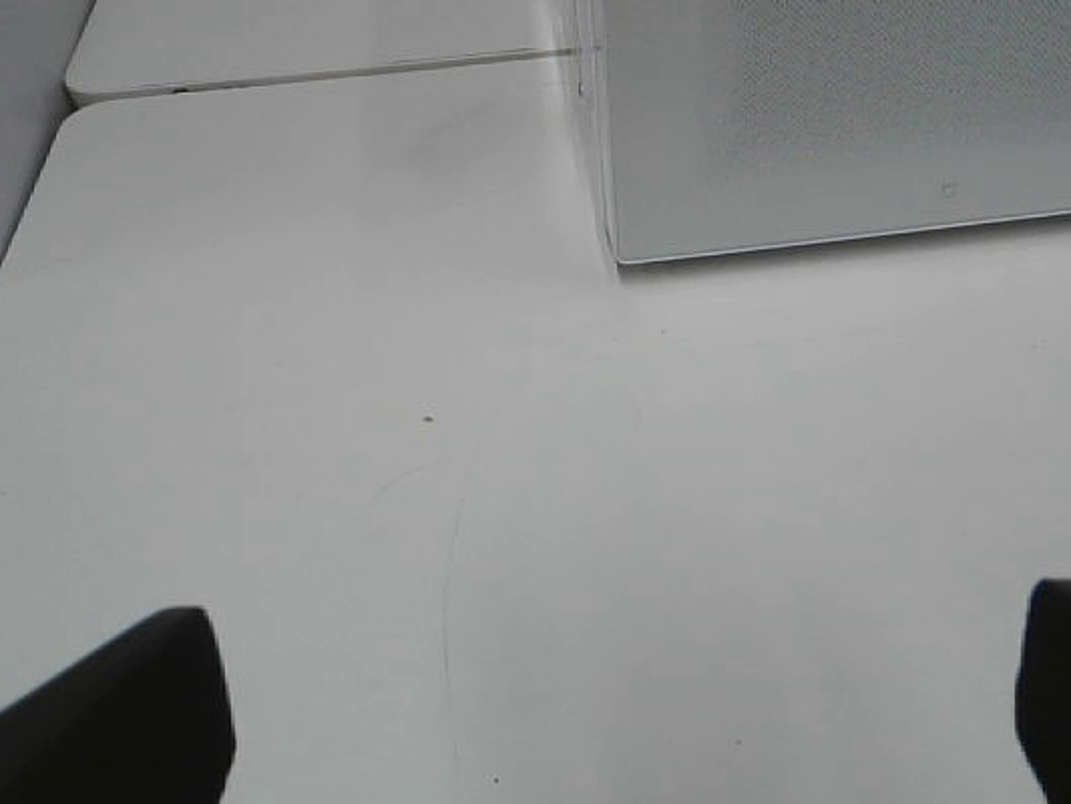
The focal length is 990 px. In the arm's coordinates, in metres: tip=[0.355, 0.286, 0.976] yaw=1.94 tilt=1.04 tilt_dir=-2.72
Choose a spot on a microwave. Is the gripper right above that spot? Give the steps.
Microwave: pixel (746, 125)
Going straight down, the gripper lands: below the image
Offset right in the image ≈ 0.046 m
Offset up in the image ≈ 0.341 m
Image right, in the arm's axes = (cos(yaw), sin(yaw)) = (cos(1.94), sin(1.94)) = (-0.361, 0.933)
Image up, in the arm's axes = (-sin(yaw), cos(yaw)) = (-0.933, -0.361)
Move = offset right × image right + offset up × image up = 0.046 × (-0.361, 0.933) + 0.341 × (-0.933, -0.361) = (-0.335, -0.080) m
Target = tip + move = (0.355, 0.286) + (-0.335, -0.080) = (0.020, 0.206) m
Length of the move = √((-0.335)² + (-0.080)²) = 0.344 m
Lined up (within 0.02 m)? 0.344 ≥ 0.02, so no
